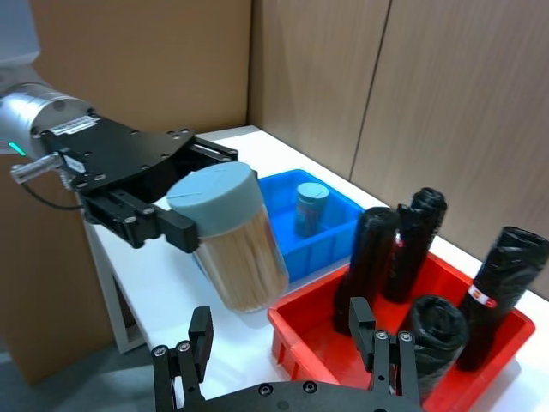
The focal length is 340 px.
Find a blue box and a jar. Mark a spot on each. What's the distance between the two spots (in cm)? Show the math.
Blue box: pixel (307, 255), depth ≈ 45.9 cm
Jar: pixel (238, 257), depth ≈ 18.1 cm
Offset across the image ≈ 7.6 cm
Depth offset = 45.9 − 18.1 = 27.8 cm
Total distance = √(offset across the image² + depth offset²) = √(7.6² + 27.8²) = 28.8 cm
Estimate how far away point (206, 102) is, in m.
0.88
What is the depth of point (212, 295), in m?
0.44
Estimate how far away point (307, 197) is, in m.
0.51
